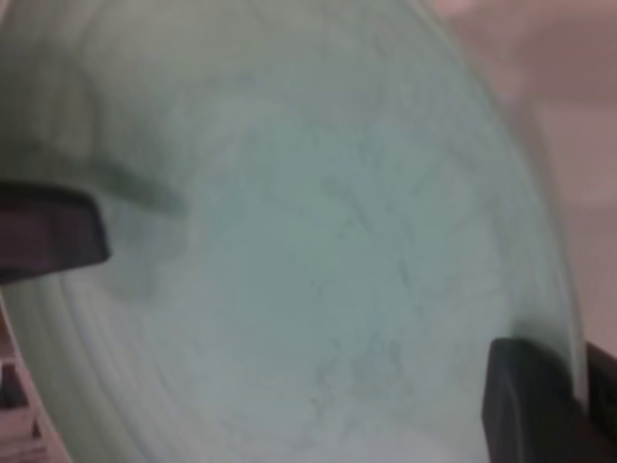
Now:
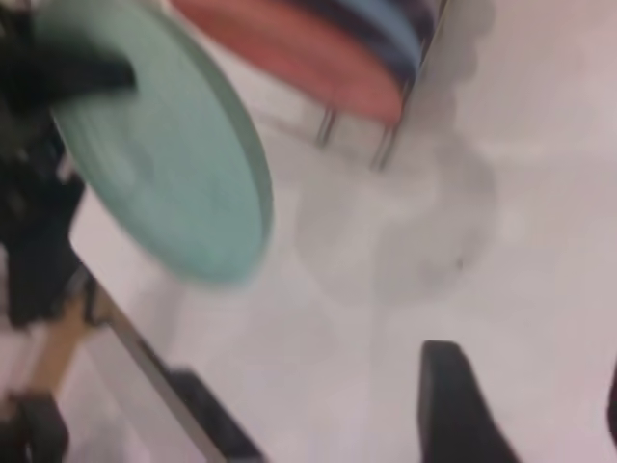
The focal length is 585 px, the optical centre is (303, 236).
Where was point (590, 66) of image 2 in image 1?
out of view
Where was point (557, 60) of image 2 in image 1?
out of view
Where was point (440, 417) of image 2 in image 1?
on the gripper
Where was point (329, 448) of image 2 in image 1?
out of view
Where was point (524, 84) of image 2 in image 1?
out of view
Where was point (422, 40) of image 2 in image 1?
out of view
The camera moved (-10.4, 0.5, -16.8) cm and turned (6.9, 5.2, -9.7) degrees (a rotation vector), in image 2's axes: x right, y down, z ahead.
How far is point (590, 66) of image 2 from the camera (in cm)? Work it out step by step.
Same point in image 1: out of view, so can't triangulate
Depth ≈ 39.4 cm
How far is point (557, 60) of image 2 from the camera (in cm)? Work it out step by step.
Same point in image 1: out of view, so can't triangulate
Depth ≈ 41.1 cm
